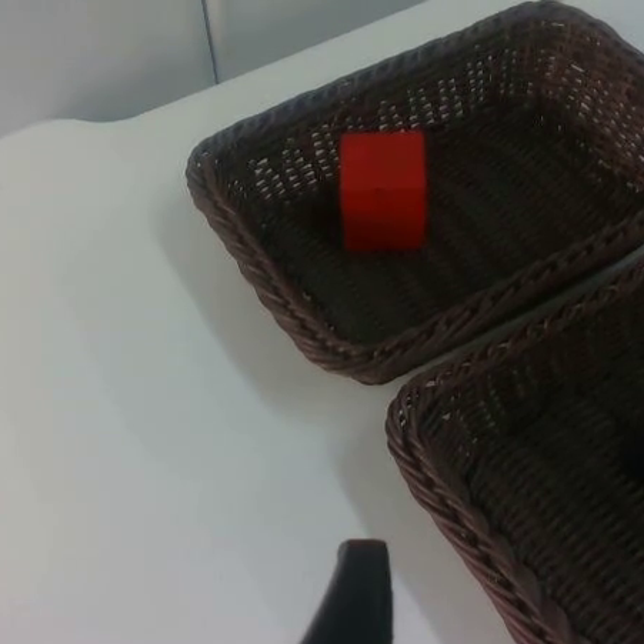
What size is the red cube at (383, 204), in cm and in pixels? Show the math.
Actual size ≈ 6.7 cm
Edges: (383, 133), (383, 249)
Apparent size = 249 - 133 = 116 px
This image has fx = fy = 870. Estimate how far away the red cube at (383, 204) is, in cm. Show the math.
Depth = focal length * actual size / apparent size = 870 * 6.7 / 116 = 50.2 cm
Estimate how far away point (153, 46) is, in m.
0.63
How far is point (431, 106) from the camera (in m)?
0.57
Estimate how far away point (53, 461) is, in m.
0.48
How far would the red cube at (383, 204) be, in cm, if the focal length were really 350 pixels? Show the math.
Depth = focal length * actual size / apparent size = 350 * 6.7 / 116 = 20.2 cm
